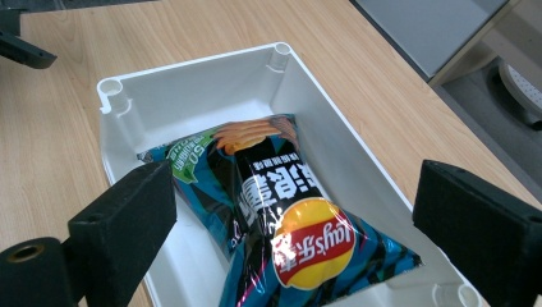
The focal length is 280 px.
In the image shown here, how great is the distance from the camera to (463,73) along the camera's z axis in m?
1.462

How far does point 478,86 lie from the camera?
1.497 metres

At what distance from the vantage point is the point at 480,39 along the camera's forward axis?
111.1 cm

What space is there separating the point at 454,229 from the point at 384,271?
0.447 feet

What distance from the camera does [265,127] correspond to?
220 millimetres

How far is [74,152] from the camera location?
0.269 m

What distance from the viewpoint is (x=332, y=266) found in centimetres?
17.3

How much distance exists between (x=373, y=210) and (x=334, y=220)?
0.104 metres

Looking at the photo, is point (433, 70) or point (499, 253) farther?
point (433, 70)

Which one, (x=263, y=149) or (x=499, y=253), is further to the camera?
(x=263, y=149)

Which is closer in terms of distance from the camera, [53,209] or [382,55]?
[53,209]

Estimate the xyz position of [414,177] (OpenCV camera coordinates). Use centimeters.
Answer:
(18.4, 2.9, 35.1)

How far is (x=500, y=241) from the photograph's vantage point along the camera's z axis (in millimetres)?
66

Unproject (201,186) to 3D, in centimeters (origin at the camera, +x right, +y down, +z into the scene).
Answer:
(-5.5, 2.6, 22.3)

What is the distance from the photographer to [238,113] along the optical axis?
1.096 ft

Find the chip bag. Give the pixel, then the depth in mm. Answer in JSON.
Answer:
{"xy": [281, 216], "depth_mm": 167}

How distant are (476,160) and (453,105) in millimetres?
1180

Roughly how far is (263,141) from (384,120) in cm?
24.9
